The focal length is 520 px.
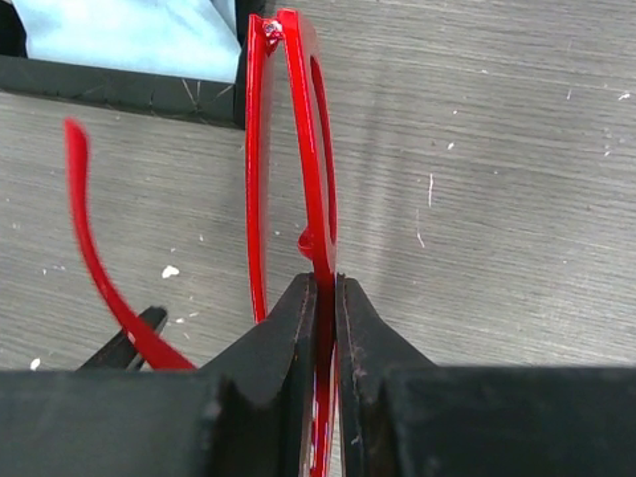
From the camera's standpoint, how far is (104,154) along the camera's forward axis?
30.8cm

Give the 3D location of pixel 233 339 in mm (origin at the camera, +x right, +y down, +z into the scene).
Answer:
(-47, 56, 293)

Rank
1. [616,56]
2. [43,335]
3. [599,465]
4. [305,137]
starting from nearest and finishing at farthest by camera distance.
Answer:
[599,465]
[305,137]
[616,56]
[43,335]

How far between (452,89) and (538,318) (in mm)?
124

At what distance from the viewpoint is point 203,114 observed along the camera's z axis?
0.869 feet

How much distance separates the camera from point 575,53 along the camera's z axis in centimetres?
25.1

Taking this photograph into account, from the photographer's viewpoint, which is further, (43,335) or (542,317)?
(43,335)

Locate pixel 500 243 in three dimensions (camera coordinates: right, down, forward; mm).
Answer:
(92, 2, 261)

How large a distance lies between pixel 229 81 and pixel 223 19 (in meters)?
0.03

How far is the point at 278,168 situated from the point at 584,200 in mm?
158

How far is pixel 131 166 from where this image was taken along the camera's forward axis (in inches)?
11.99

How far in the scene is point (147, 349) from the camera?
6.71 inches

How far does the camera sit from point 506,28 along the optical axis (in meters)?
0.26

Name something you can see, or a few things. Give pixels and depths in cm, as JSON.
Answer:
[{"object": "table", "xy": [553, 167], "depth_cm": 25.4}]

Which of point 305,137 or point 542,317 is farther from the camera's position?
point 542,317

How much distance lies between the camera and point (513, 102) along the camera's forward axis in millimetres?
258

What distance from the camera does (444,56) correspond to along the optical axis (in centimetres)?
26.5

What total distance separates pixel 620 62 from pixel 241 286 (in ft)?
0.74
